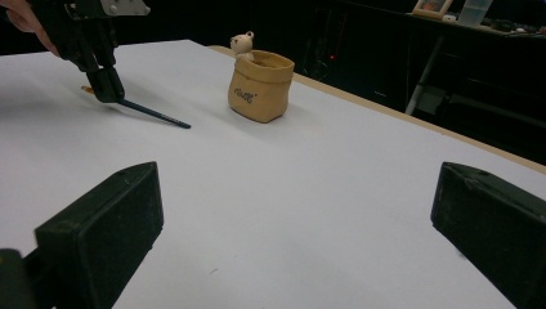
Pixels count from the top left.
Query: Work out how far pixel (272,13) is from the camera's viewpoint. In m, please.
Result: The depth is 2.013 meters.
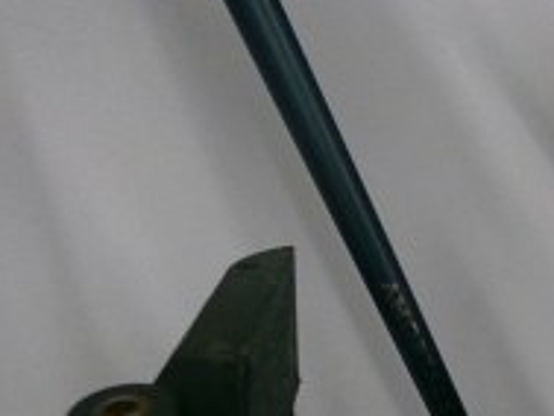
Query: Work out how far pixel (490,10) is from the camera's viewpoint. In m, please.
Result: The depth is 0.252 meters.
